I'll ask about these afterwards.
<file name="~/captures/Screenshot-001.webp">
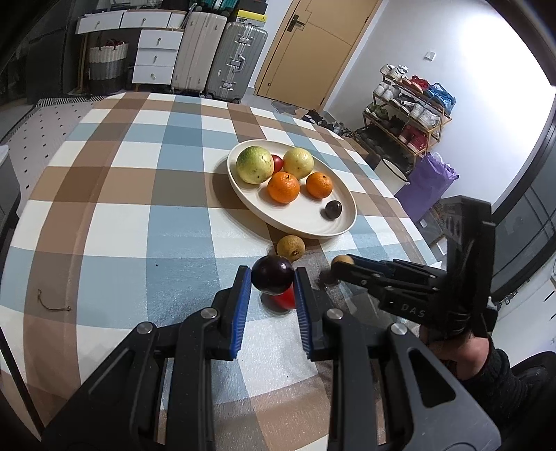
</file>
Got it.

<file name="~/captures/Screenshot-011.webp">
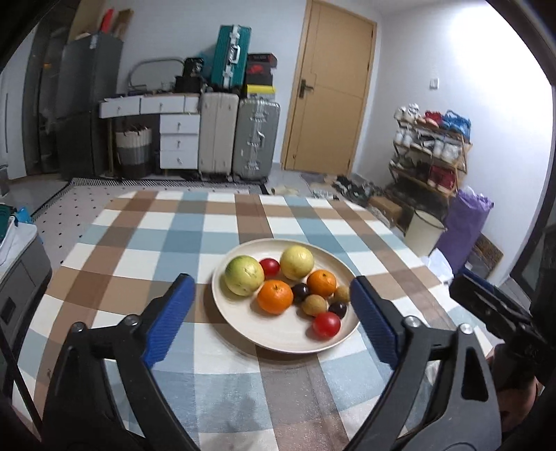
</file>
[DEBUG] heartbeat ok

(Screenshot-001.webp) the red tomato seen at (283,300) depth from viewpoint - 171 mm
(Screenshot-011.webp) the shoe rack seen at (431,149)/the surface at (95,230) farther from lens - the shoe rack seen at (431,149)
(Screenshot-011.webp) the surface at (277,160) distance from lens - 2408 mm
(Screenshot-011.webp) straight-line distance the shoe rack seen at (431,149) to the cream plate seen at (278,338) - 1618 mm
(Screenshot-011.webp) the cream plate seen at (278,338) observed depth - 211 mm
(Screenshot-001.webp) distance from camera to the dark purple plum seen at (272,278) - 119 mm
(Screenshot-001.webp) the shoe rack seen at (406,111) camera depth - 1215 mm
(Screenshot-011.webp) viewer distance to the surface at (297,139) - 2314 mm
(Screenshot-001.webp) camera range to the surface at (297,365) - 150 mm
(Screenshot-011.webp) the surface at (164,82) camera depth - 1613 mm
